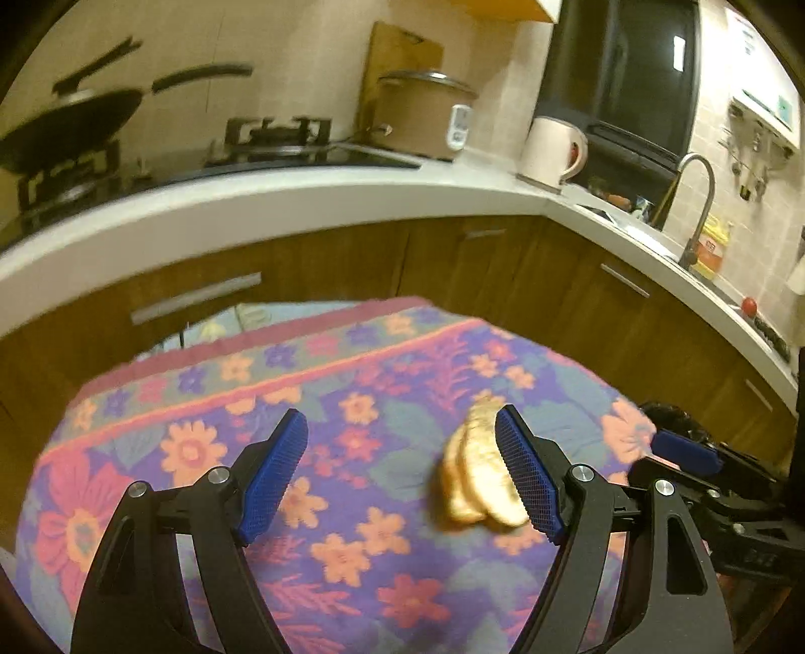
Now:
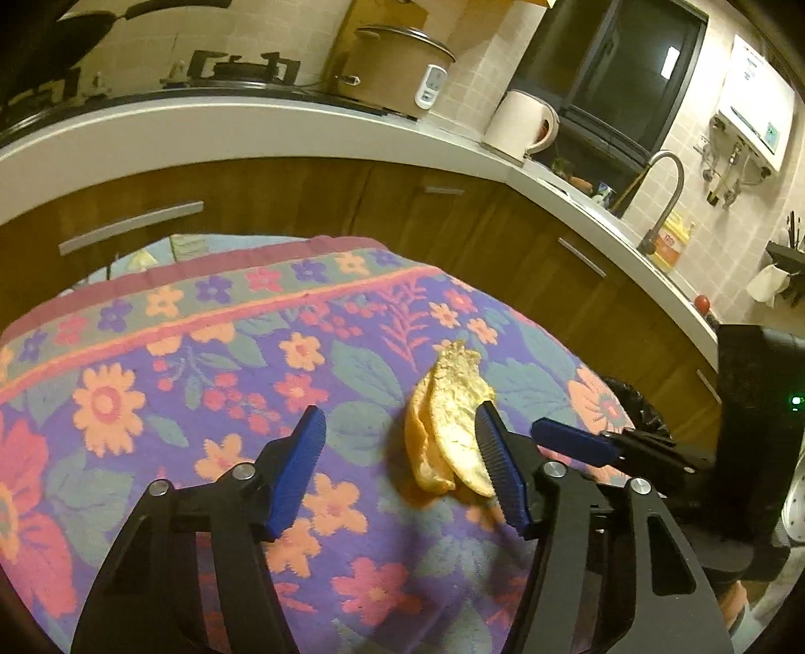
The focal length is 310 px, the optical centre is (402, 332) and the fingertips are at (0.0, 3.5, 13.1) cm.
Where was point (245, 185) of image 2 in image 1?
[296, 254]
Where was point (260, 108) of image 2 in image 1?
[298, 189]
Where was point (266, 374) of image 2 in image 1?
[329, 428]
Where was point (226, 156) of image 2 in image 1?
[274, 235]
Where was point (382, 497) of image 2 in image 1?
[423, 525]
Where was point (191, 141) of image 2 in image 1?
[242, 223]
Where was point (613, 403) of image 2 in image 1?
[649, 432]
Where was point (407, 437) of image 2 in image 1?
[442, 477]
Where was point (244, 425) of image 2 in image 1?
[311, 470]
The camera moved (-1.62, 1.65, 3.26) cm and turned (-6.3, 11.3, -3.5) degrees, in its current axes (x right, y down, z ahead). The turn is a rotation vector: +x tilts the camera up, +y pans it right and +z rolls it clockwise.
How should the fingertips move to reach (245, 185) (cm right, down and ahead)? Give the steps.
Same point in image 1: (296, 254)
Lens distortion: too large to triangulate
Depth by eye: about 24.9 cm
Right of the camera: about -15.3 cm
Down from the camera: about -14.3 cm
Offset = (right, down, depth) - fingertips = (-15.3, -14.3, 24.9) - (0.0, 3.5, 13.1) = (-15.3, -17.8, 11.8) cm
Between the fingers? no
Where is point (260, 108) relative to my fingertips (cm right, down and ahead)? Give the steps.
Same point in image 1: (298, 189)
Lens distortion: too large to triangulate
Depth by eye: about 19.0 cm
Right of the camera: about -12.0 cm
Down from the camera: about -18.9 cm
Offset = (right, down, depth) - fingertips = (-12.0, -18.9, 19.0) - (0.0, 3.5, 13.1) = (-12.0, -22.4, 5.9) cm
Between the fingers? no
